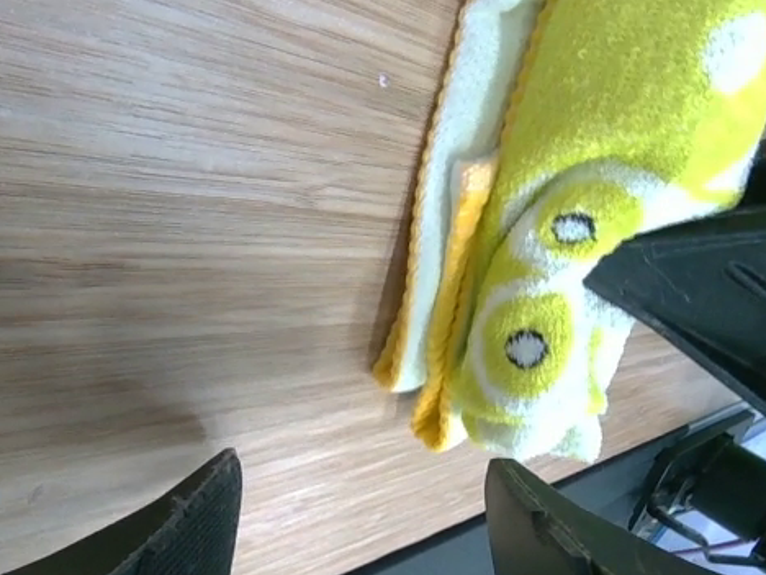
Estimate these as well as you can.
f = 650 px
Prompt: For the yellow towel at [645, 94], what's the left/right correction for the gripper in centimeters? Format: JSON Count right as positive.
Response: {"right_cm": 5.7}

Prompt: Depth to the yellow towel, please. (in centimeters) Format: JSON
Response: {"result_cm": 12.8}

